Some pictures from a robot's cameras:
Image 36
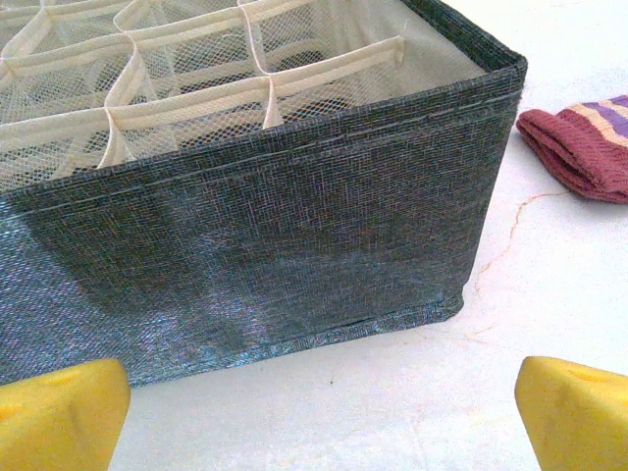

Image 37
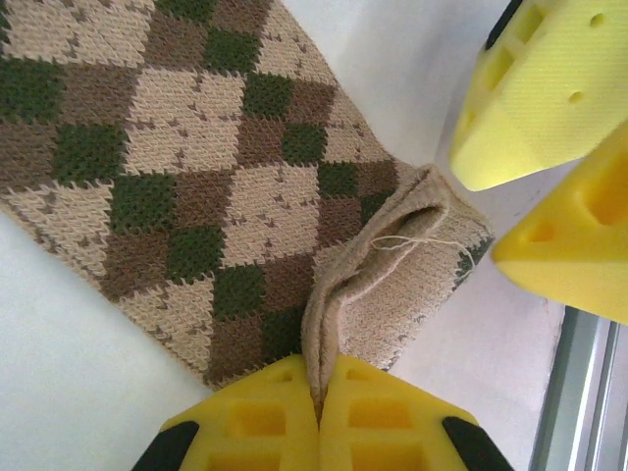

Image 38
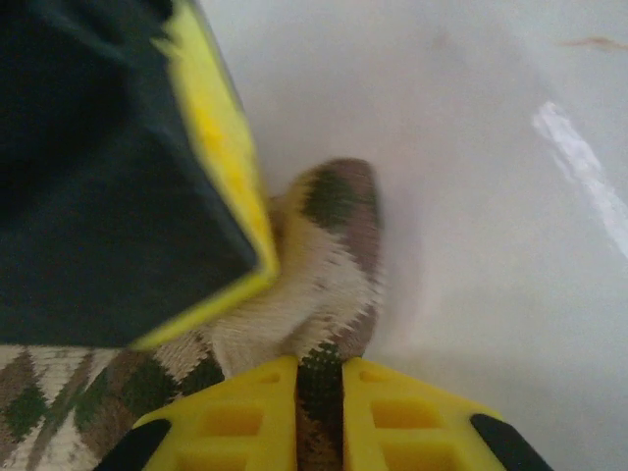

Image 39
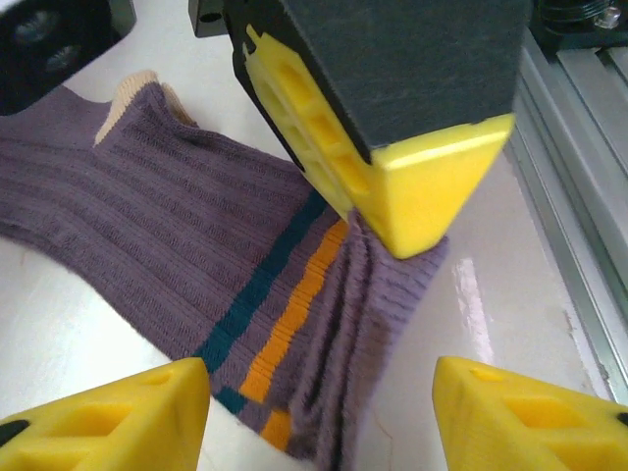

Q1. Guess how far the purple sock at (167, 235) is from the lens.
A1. Looks like 15.6 cm.

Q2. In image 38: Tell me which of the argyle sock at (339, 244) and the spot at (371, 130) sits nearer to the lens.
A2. The argyle sock at (339, 244) sits closer.

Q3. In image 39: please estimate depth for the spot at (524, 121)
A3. Roughly 19.8 cm.

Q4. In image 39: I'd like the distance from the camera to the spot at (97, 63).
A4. That's 23.5 cm.

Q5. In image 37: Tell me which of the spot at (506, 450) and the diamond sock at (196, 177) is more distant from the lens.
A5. Probably the spot at (506, 450).

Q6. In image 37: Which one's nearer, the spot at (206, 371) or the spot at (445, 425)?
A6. Going with the spot at (445, 425).

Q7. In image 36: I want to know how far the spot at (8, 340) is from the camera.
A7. Looks like 11.9 cm.

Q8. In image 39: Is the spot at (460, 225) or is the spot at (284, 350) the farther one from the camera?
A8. The more distant is the spot at (460, 225).

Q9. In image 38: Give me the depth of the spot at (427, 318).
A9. Estimated at 9.7 cm.

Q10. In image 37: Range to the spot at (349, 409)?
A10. 6.9 cm or so.

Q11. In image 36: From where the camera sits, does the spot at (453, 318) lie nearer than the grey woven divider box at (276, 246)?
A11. no

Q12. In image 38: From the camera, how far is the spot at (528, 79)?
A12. Estimated at 10.1 cm.

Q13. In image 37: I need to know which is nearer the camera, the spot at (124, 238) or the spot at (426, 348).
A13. That's the spot at (124, 238).

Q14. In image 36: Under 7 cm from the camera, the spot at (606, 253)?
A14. no

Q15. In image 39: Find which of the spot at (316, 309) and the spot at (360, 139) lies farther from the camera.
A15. The spot at (316, 309).

